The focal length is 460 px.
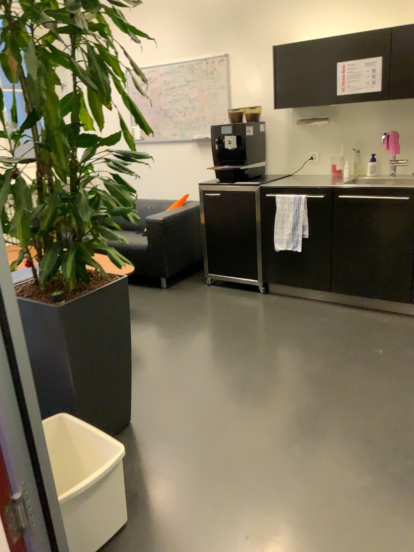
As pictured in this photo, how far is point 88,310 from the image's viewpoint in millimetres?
1868

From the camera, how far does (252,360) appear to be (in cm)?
276

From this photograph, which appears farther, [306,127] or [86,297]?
[306,127]

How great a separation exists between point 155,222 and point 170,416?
6.79 feet

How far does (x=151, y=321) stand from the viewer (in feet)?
11.2

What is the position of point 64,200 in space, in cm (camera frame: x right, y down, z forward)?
(-53, -26, 172)

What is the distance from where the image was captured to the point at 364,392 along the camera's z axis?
7.70 ft

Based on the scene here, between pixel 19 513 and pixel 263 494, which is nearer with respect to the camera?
pixel 19 513

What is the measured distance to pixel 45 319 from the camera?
177cm

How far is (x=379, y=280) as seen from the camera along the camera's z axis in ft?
10.5

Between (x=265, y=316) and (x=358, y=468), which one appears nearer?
(x=358, y=468)

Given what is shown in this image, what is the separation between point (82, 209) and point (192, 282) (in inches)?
101

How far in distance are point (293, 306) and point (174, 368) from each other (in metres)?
1.21

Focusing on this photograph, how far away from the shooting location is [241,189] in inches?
140

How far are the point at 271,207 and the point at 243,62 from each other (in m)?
1.38

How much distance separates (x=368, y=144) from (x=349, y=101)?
1.45ft

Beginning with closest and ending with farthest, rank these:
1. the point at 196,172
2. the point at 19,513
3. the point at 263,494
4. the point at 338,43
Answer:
1. the point at 19,513
2. the point at 263,494
3. the point at 338,43
4. the point at 196,172

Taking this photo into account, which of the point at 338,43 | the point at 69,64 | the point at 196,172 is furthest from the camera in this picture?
the point at 196,172

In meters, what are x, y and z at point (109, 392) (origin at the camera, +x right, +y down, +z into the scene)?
(-0.43, 0.55, 2.07)

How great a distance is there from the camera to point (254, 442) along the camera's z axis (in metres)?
2.04

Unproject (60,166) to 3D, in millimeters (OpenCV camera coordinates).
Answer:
(-538, -384, 1696)

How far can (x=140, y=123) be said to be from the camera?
1.79 meters

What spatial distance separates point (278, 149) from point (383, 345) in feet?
6.42
